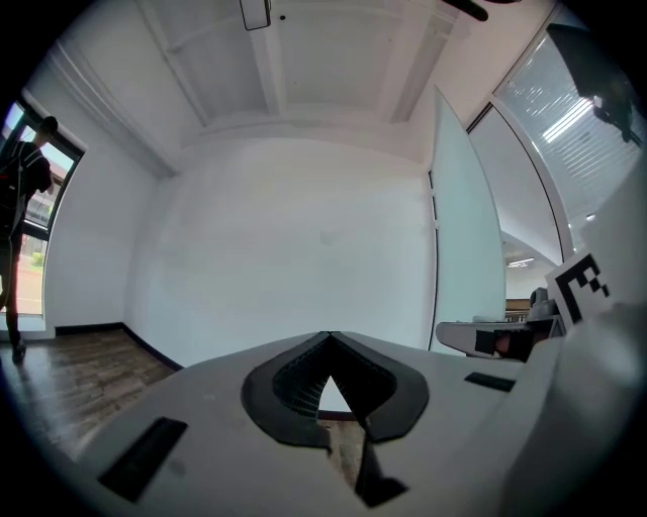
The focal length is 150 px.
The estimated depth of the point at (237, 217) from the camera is 115.0 cm.
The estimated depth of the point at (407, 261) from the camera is 115.2 cm.
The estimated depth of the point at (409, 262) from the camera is 115.2 cm.
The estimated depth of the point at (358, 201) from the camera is 122.1 cm.
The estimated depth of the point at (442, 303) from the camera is 96.9 cm.
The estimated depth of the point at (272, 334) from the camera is 101.0 cm.
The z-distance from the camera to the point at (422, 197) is 126.9 cm.
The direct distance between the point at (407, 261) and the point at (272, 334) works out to 119.2 cm.
